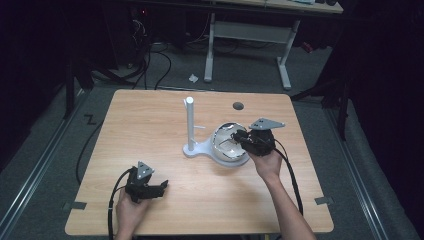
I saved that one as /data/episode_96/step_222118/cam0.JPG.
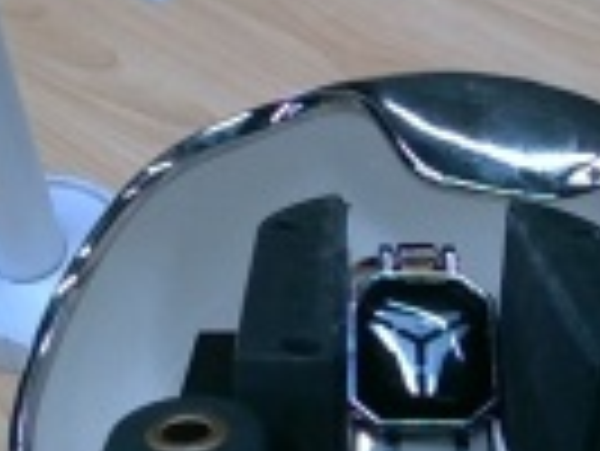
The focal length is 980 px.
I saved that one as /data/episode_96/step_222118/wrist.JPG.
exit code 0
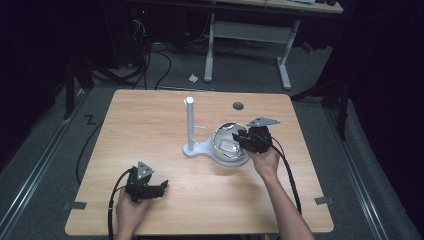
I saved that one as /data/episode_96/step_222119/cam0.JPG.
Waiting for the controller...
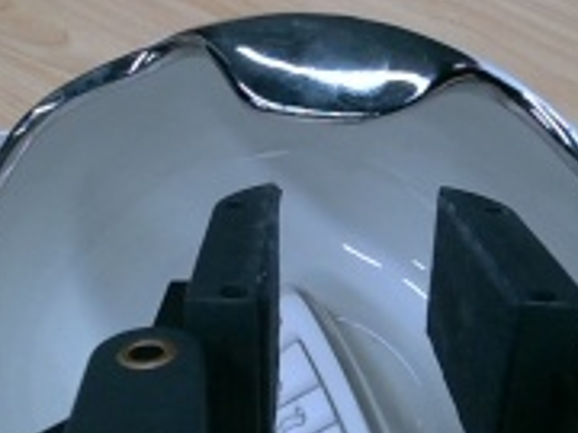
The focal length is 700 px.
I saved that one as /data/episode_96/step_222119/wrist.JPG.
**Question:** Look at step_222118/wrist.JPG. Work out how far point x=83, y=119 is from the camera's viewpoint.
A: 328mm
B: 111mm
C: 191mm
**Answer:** A: 328mm

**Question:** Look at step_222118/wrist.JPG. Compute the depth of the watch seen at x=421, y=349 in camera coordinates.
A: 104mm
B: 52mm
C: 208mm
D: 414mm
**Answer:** A: 104mm

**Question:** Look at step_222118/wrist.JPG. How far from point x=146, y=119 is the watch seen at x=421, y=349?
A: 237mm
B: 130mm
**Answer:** A: 237mm

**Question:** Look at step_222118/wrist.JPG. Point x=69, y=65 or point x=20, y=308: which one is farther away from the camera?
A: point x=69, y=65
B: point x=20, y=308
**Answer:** A: point x=69, y=65

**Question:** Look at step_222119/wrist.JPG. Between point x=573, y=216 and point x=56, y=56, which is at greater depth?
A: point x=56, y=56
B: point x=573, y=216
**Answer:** A: point x=56, y=56

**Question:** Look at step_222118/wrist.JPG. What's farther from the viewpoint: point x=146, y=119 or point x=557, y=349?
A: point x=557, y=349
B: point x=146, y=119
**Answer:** B: point x=146, y=119

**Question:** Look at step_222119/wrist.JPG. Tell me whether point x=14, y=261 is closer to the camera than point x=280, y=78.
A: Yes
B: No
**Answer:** B: No

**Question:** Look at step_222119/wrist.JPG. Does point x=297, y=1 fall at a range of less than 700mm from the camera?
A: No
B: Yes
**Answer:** B: Yes

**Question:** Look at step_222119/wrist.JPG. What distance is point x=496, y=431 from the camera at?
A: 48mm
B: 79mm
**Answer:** B: 79mm

